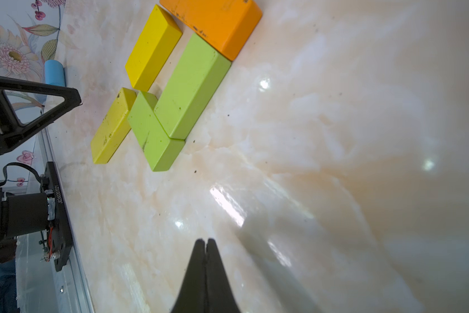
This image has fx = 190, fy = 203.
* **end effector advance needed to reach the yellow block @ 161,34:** 10.2 centimetres
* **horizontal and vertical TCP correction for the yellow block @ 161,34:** 3.8 centimetres left and 9.5 centimetres up
